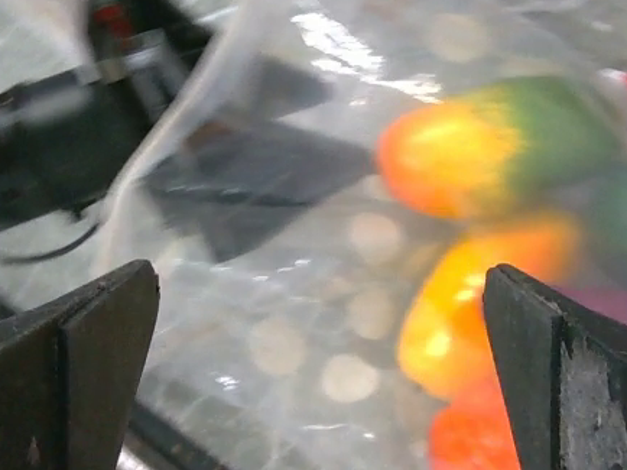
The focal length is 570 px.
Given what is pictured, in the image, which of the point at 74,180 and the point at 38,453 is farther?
the point at 74,180

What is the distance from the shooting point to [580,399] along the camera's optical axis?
0.090 metres

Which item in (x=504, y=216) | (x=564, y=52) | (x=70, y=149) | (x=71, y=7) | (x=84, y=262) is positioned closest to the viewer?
(x=71, y=7)

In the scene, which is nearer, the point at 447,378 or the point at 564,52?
the point at 447,378

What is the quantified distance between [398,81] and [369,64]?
0.083 ft

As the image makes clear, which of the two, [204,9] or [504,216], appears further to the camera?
[204,9]

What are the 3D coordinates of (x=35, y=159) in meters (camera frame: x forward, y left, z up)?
(0.236, 0.114, 0.031)

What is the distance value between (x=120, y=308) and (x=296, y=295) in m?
0.243

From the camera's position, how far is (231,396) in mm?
370

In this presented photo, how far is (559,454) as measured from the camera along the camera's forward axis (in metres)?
0.099

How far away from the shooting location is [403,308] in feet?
1.120

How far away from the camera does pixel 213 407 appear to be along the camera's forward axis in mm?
373

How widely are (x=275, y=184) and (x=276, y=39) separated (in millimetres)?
199

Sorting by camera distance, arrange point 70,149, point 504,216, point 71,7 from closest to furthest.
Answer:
point 71,7
point 70,149
point 504,216

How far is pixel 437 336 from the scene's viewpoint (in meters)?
0.282

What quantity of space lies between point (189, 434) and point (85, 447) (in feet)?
0.920

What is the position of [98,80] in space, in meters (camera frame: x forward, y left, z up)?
(0.214, 0.081, 0.058)

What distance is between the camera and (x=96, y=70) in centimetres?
21.0

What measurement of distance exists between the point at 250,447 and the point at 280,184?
186mm

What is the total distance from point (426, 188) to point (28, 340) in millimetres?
204

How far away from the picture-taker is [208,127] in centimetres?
23.0

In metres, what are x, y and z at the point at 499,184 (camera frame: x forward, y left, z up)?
(0.260, -0.087, 0.024)

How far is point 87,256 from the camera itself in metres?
0.435
